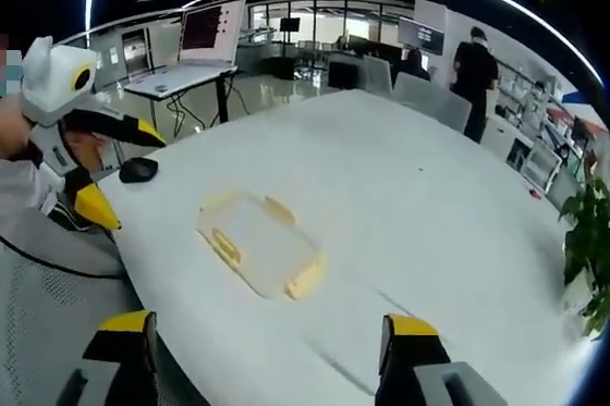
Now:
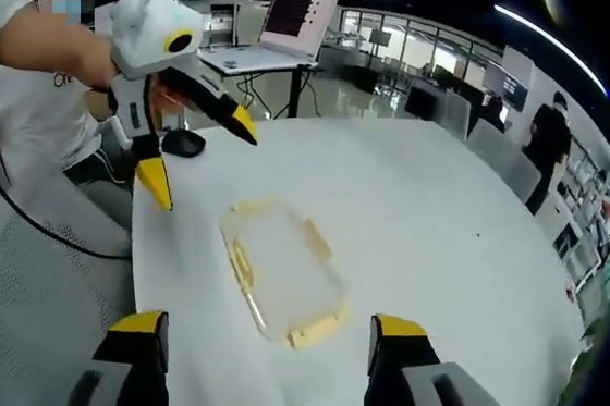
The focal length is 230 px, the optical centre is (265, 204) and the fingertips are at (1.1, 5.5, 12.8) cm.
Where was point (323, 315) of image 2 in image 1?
[306, 265]
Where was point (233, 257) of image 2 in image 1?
[216, 245]
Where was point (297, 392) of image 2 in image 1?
[310, 332]
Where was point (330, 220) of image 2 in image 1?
[286, 194]
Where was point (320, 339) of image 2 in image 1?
[312, 283]
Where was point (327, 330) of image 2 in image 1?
[314, 275]
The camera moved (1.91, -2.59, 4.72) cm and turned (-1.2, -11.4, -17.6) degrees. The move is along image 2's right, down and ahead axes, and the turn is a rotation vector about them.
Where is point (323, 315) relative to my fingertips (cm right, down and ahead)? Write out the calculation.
Match in image 1: (306, 265)
Lens distortion: too large to triangulate
Depth by eye ≈ 22.2 cm
Right of the camera ≈ 6.2 cm
Down from the camera ≈ 11.9 cm
Offset = (right, down, depth) − fingertips = (6.2, 11.9, 22.2) − (1.1, 5.5, 12.8) = (5.1, 6.4, 9.4) cm
Would closing now pinch that exact spot? no
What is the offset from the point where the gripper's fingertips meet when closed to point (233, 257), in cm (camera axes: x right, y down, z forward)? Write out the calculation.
Match in image 1: (216, 245)
Lens distortion: small
With the camera's turn undone = (216, 245) rotated by (1.2, 11.4, 17.6) degrees = (253, 230)
Parallax in y = 230 − 257 = -27 px
Pixels from centre = 230 − 204 = 26 px
Depth = (focal length × move down − pixels from centre × move ahead) / parallax = (230 × (-2.59) − 26 × 4.72) / (-27) = (-595.7 − 122.72) / (-27) = -718.42 / (-27) = 26.6 cm
Right of the camera ≈ -3.8 cm
Down from the camera ≈ 6.3 cm
Offset = (right, down, depth) − fingertips = (-3.8, 6.3, 26.6) − (1.1, 5.5, 12.8) = (-4.9, 0.8, 13.8) cm
Would closing now pinch that exact spot? no
